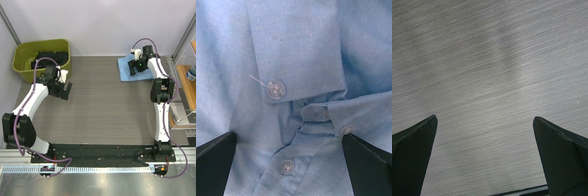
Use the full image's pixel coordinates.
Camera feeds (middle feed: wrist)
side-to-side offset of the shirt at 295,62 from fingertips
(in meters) 0.006 meters right
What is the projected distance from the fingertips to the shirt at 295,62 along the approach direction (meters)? 0.024 meters
